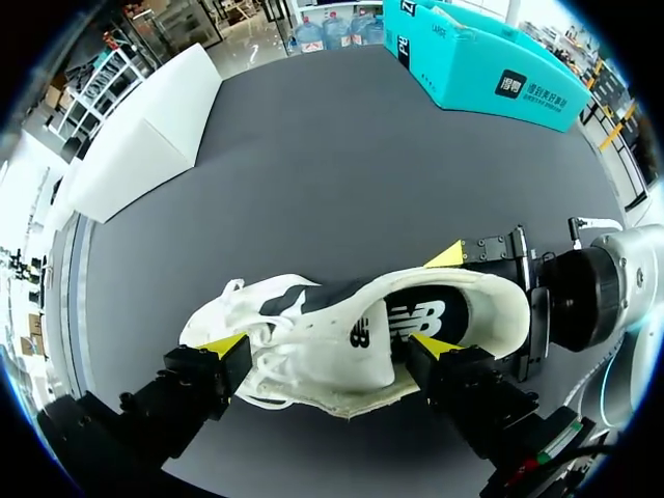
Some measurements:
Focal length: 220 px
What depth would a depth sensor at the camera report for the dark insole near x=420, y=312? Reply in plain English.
The camera depth at the dark insole near x=420, y=312 is 15.8 centimetres.
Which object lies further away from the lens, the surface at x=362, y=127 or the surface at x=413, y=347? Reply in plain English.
Between the surface at x=413, y=347 and the surface at x=362, y=127, the one that lies farther from the camera is the surface at x=362, y=127.
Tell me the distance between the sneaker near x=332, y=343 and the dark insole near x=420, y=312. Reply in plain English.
The straight-line distance between the sneaker near x=332, y=343 and the dark insole near x=420, y=312 is 8.7 centimetres.
